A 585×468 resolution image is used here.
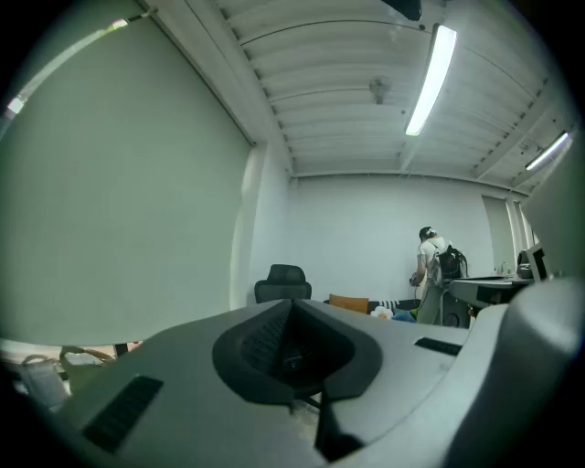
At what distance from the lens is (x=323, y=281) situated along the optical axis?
7.054 ft

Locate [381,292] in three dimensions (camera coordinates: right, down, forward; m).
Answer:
(1.442, 0.947, 1.871)

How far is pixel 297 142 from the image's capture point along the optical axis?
191.5cm

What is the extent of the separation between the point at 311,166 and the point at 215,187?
1.85 meters

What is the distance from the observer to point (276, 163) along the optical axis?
1.86 metres

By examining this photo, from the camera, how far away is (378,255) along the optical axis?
200.0 centimetres

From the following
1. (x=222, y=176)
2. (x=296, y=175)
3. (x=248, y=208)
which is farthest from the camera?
(x=296, y=175)

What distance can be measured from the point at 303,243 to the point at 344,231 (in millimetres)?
708

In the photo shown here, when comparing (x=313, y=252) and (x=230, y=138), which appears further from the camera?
(x=313, y=252)

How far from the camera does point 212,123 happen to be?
926 millimetres

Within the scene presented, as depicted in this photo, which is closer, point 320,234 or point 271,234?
point 271,234

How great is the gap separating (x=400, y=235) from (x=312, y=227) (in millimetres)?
1533

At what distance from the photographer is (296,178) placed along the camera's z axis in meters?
2.59

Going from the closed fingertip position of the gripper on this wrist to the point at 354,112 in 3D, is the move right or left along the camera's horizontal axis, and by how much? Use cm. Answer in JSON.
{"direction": "right", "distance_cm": 77.9}

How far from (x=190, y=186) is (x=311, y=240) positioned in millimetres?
1888

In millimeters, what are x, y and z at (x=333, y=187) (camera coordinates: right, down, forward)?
(778, -846, 2418)

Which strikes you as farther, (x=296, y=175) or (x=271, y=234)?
(x=296, y=175)

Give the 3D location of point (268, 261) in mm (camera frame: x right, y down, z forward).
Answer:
(-276, 345, 1647)

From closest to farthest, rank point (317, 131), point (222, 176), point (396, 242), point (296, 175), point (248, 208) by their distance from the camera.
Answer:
point (222, 176), point (248, 208), point (317, 131), point (396, 242), point (296, 175)

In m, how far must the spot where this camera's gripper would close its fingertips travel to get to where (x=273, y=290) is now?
1.16

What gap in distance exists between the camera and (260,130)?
1415 millimetres

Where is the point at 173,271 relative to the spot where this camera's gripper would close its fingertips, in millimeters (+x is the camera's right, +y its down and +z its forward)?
(-768, 189, 608)

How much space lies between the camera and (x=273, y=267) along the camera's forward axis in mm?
1202

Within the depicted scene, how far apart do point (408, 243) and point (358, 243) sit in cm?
87.4

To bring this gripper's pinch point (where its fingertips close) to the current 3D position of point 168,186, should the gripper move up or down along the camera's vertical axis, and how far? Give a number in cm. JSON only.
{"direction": "up", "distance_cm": 35.2}

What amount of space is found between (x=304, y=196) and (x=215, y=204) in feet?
5.75

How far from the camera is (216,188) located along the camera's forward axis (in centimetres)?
109.2
